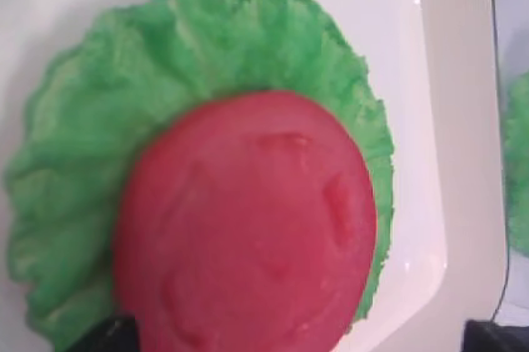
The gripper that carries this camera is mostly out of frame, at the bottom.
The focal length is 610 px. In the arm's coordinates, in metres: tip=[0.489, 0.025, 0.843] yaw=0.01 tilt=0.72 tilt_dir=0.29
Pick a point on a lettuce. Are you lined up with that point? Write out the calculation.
Lettuce: pixel (81, 166)
Spot straight below the gripper: (223, 306)
Gap right in the picture ≈ -0.025 m
Gap up in the picture ≈ 0.033 m
Picture right, in the arm's axes = (cos(yaw), sin(yaw)) = (cos(0.01), sin(0.01)) = (1.000, 0.010)
Picture up, in the arm's axes = (-sin(yaw), cos(yaw)) = (-0.010, 1.000)
Move = gap right × picture right + gap up × picture up = -0.025 × (1.000, 0.010) + 0.033 × (-0.010, 1.000) = (-0.025, 0.033) m
Goal = tip + move = (0.489, 0.025) + (-0.025, 0.033) = (0.464, 0.058) m
Length of the move = √((-0.025)² + 0.033²) = 0.041 m
Lined up (within 0.02 m)? 0.041 ≥ 0.02, so no
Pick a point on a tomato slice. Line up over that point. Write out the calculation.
Tomato slice: pixel (245, 241)
Spot straight below the gripper: (223, 306)
Gap right in the picture ≈ 0.007 m
Gap up in the picture ≈ 0.014 m
Picture right, in the arm's axes = (cos(yaw), sin(yaw)) = (cos(0.01), sin(0.01)) = (1.000, 0.010)
Picture up, in the arm's axes = (-sin(yaw), cos(yaw)) = (-0.010, 1.000)
Move = gap right × picture right + gap up × picture up = 0.007 × (1.000, 0.010) + 0.014 × (-0.010, 1.000) = (0.007, 0.014) m
Goal = tip + move = (0.489, 0.025) + (0.007, 0.014) = (0.496, 0.039) m
Length of the move = √(0.007² + 0.014²) = 0.016 m
Lined up before moving (within 0.02 m)? 0.016 < 0.02, so yes
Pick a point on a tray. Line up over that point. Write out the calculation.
Tray: pixel (452, 180)
Spot straight below the gripper: (223, 306)
Gap right in the picture ≈ 0.147 m
Gap up in the picture ≈ 0.009 m
Picture right, in the arm's axes = (cos(yaw), sin(yaw)) = (cos(0.01), sin(0.01)) = (1.000, 0.010)
Picture up, in the arm's axes = (-sin(yaw), cos(yaw)) = (-0.010, 1.000)
Move = gap right × picture right + gap up × picture up = 0.147 × (1.000, 0.010) + 0.009 × (-0.010, 1.000) = (0.147, 0.010) m
Goal = tip + move = (0.489, 0.025) + (0.147, 0.010) = (0.636, 0.035) m
Length of the move = √(0.147² + 0.010²) = 0.147 m
Lined up before moving (within 0.02 m)? 0.147 ≥ 0.02, so no
